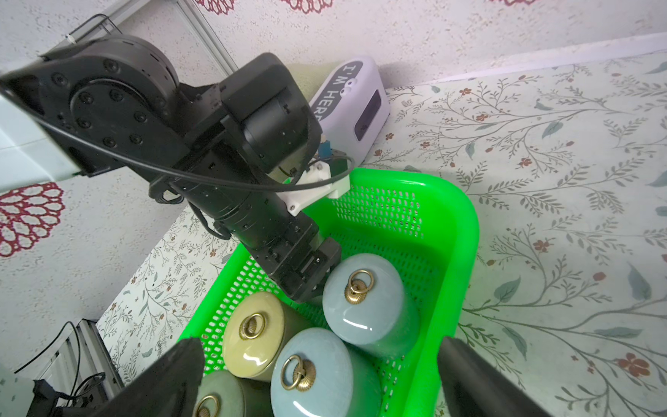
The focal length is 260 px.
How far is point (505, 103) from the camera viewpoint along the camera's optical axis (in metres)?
0.418

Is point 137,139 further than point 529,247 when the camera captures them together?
No

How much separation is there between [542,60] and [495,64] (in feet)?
0.219

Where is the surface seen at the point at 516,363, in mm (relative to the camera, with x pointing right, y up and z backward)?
(167, -133, -242)

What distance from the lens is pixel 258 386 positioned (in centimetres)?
26.4

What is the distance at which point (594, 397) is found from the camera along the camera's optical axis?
0.701ft

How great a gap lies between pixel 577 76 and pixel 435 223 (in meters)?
0.322

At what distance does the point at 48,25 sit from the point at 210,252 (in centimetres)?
52.9

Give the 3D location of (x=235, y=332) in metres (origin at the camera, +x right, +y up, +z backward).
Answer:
(-0.105, -0.124, -0.267)

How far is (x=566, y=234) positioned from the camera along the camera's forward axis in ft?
0.933

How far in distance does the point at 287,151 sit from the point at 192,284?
16.42 inches

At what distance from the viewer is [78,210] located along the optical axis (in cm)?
55.8

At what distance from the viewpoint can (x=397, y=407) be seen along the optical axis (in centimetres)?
25.6

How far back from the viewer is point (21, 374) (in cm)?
52.1

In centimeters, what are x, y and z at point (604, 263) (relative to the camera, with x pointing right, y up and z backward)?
(25.8, -5.0, -25.8)

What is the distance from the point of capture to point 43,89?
127 mm

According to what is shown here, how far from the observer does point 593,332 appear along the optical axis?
23.4cm

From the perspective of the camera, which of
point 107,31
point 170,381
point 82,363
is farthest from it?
point 107,31

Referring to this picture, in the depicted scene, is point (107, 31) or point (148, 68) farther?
point (107, 31)

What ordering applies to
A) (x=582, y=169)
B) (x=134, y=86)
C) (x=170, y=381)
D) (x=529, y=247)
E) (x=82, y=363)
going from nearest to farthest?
1. (x=170, y=381)
2. (x=134, y=86)
3. (x=529, y=247)
4. (x=582, y=169)
5. (x=82, y=363)

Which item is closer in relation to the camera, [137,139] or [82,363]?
[137,139]

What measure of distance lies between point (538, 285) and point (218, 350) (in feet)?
1.210

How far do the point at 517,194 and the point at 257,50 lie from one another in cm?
70.0
